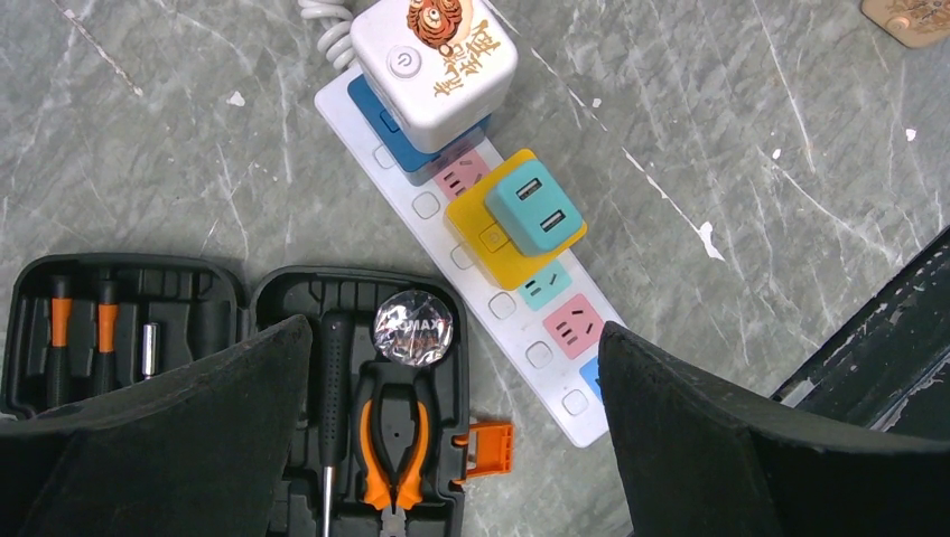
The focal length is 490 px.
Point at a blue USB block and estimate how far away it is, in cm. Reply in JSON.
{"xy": [536, 213], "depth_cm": 22.1}
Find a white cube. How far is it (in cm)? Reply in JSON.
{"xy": [434, 47], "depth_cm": 20.1}
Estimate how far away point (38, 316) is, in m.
0.313
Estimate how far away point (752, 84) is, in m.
0.359
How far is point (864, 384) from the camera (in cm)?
36.9
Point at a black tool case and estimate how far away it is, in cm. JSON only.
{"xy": [179, 293], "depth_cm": 32.7}
